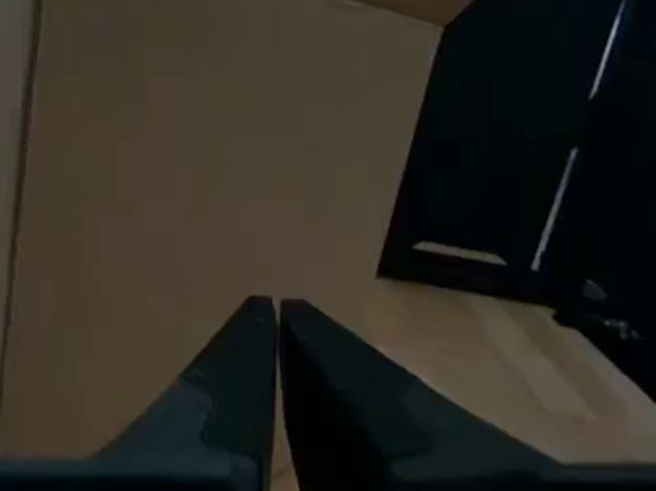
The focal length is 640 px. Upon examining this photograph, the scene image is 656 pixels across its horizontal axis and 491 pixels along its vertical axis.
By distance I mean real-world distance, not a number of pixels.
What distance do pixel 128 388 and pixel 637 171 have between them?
68.0 cm

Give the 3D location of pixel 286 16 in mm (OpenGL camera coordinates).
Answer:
(-16, 88, -240)

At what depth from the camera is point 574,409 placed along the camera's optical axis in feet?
1.84

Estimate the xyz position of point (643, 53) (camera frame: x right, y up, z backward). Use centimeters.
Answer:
(33.9, 21.2, -75.2)

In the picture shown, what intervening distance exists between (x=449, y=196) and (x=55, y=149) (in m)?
0.66

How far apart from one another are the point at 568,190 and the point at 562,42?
175mm

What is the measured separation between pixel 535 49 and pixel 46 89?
69.1cm

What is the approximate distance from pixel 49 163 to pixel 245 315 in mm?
122

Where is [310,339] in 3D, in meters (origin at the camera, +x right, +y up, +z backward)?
(-0.003, -0.013, -0.089)

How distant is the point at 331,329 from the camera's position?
0.09m

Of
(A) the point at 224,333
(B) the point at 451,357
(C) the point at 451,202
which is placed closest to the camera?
(A) the point at 224,333

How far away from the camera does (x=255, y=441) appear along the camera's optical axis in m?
0.06

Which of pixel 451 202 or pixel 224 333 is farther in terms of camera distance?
pixel 451 202

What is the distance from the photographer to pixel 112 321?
22.7 centimetres

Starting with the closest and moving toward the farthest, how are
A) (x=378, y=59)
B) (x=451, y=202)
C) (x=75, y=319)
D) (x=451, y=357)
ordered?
(x=75, y=319), (x=378, y=59), (x=451, y=357), (x=451, y=202)

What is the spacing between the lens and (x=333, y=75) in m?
0.27

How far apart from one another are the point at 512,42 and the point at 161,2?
0.64 m

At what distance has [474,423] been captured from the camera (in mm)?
69

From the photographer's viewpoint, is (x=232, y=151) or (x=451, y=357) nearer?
(x=232, y=151)

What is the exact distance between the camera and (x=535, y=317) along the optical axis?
754mm

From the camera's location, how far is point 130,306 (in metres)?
0.23

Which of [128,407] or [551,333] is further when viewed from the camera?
[551,333]

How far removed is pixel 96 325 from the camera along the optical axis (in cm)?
22.2
